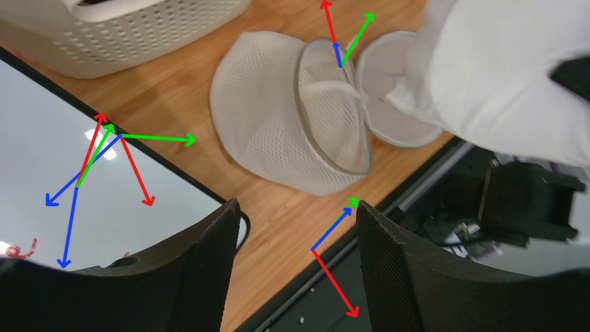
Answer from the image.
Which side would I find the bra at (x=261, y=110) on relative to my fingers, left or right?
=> left
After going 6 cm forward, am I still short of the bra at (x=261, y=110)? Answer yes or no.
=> Yes
